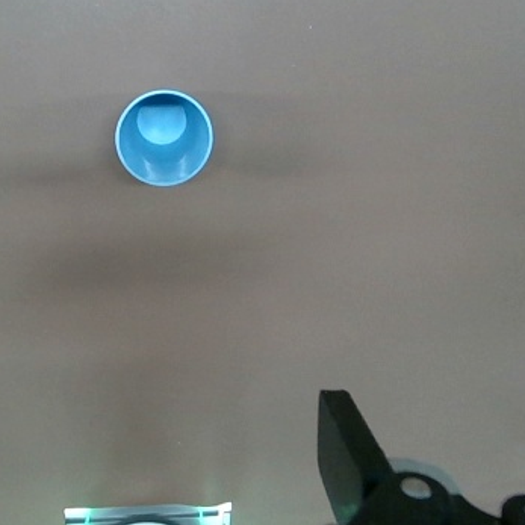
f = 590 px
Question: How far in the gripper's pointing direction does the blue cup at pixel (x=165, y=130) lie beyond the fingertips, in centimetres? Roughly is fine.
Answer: Approx. 41 cm.

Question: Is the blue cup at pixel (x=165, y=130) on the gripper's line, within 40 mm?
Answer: No.

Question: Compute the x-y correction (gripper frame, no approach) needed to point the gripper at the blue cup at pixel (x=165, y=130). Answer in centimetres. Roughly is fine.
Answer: 1 cm to the left, 8 cm up.

